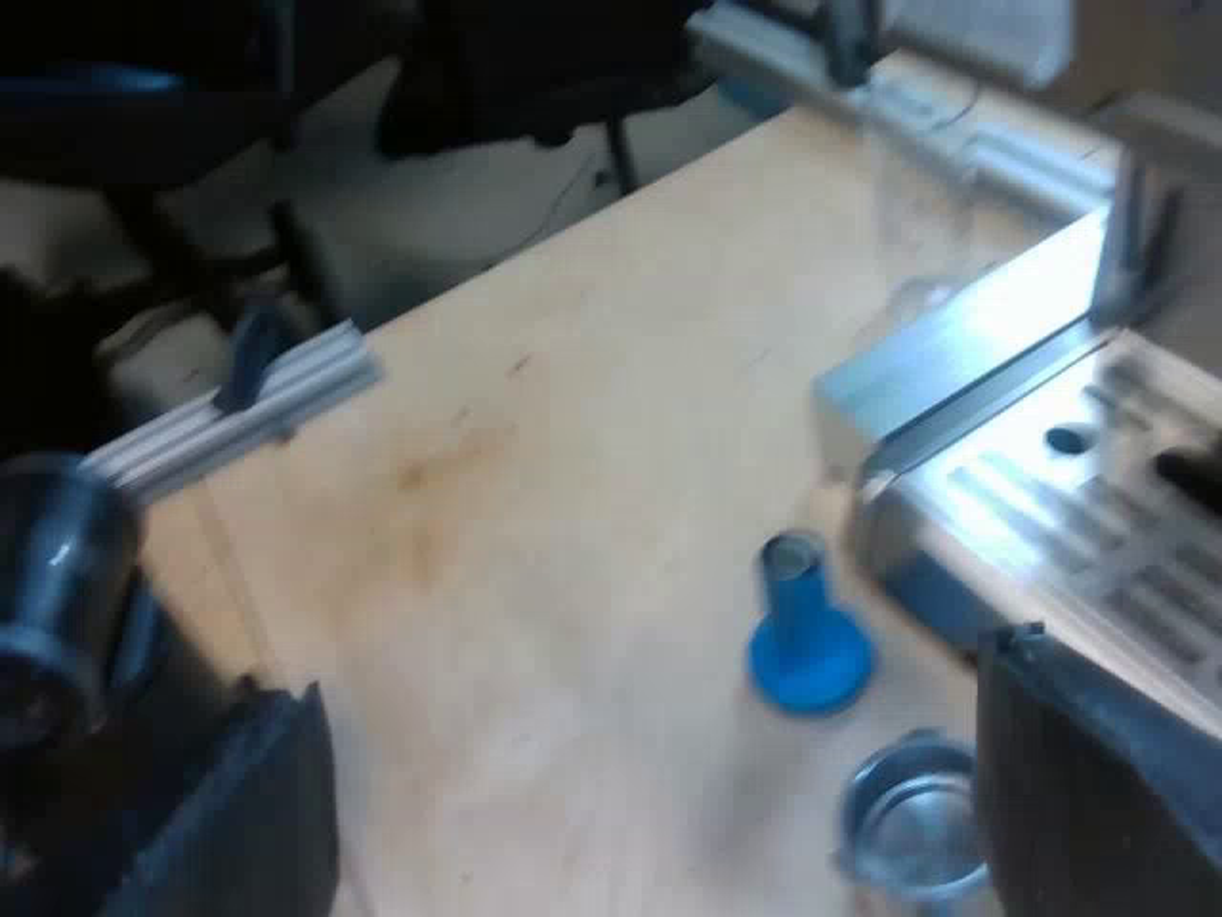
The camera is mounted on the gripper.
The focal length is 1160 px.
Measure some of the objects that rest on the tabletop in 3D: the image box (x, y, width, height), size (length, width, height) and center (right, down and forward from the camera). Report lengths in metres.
- blue coffee tamper: [748, 531, 126, 183]; [0.046, 0.036, 0.072]; [0.074, 0.067, 0.441] m

